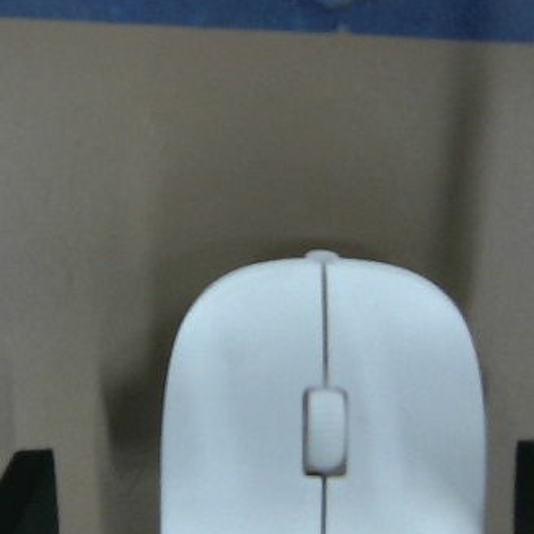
Estimate the distance from the camera to the white mouse.
[1] 20 millimetres [2] 70 millimetres [3] 131 millimetres [4] 37 millimetres

3

wrist view, fingers at the white mouse, up or down?
[1] down [2] up

2

Which side of the fingers is the white mouse on, and how far over in millimeters?

5 millimetres to the right

